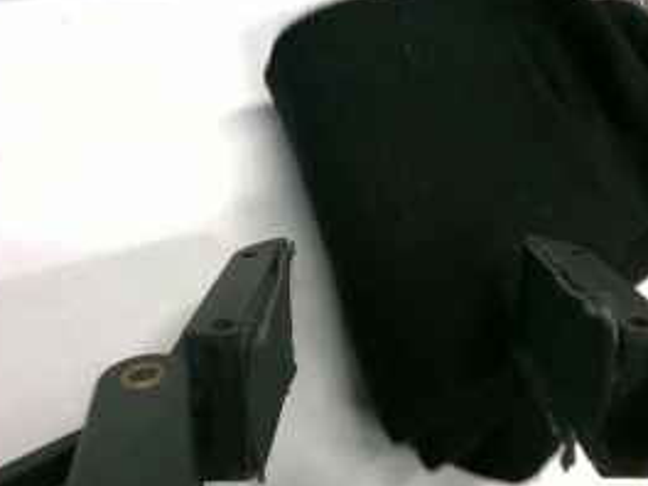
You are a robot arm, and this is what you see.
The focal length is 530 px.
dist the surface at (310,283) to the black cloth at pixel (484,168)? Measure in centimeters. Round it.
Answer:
4 cm
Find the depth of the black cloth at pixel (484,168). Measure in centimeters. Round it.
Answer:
10 cm
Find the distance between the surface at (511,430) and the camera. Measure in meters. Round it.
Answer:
0.10 m
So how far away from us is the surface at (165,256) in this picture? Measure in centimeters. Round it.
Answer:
11 cm
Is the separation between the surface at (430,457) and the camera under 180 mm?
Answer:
yes
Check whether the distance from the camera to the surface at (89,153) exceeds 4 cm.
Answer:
yes
